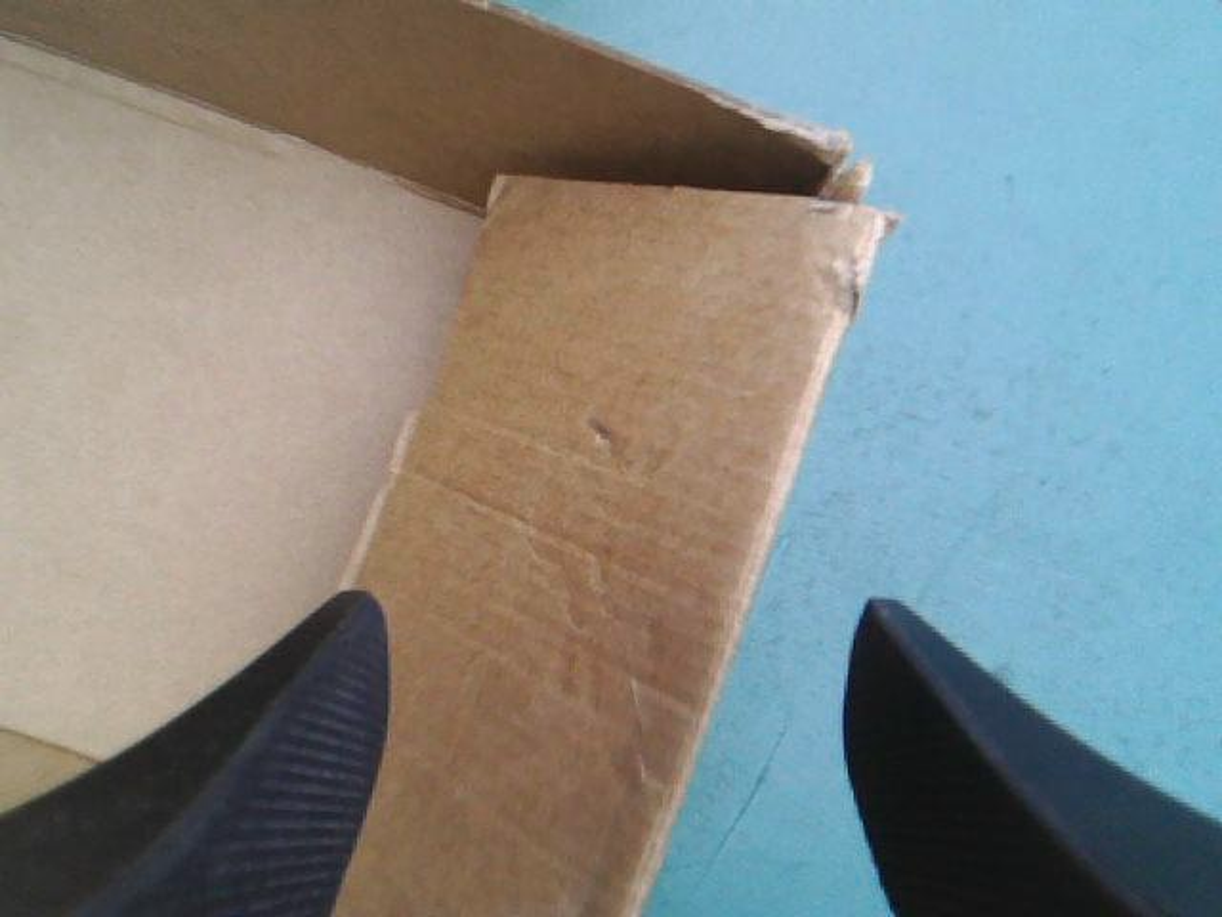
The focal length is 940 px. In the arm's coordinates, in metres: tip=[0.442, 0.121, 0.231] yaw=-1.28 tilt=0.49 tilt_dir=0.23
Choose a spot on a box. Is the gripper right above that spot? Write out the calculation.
Box: pixel (430, 304)
Going straight down, the gripper lands at: (605, 626)
Offset right in the image ~ -0.048 m
Offset up in the image ~ 0.081 m
Image right, in the arm's axes = (cos(yaw), sin(yaw)) = (cos(-1.28), sin(-1.28)) = (0.287, -0.958)
Image up, in the arm's axes = (-sin(yaw), cos(yaw)) = (0.958, 0.287)
Move = offset right * image right + offset up * image up = -0.048 * (0.287, -0.958) + 0.081 * (0.958, 0.287) = (0.064, 0.069) m
Goal = tip + move = (0.442, 0.121) + (0.064, 0.069) = (0.506, 0.190) m
Length of the move = sqrt(0.064**2 + 0.069**2) = 0.094 m
Lined up (within 0.02 m)? 0.094 >= 0.02, so no
